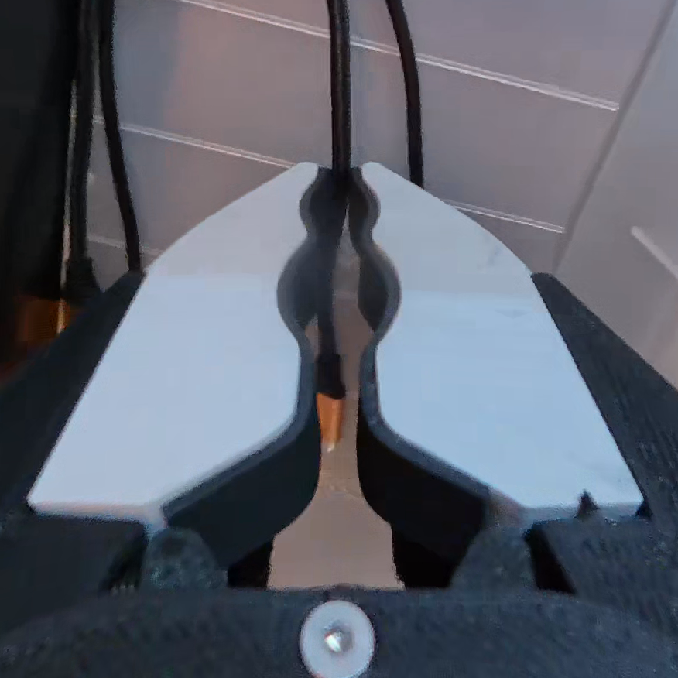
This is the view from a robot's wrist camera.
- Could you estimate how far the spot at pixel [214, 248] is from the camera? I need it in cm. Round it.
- Approximately 10 centimeters.
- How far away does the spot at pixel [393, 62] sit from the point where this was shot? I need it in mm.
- Approximately 140 millimeters.
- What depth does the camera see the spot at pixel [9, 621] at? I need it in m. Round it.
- Approximately 0.06 meters.
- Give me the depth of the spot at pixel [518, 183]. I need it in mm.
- Approximately 157 millimeters.
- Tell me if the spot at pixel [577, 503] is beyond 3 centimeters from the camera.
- Yep.
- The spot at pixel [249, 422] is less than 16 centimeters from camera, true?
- Yep.
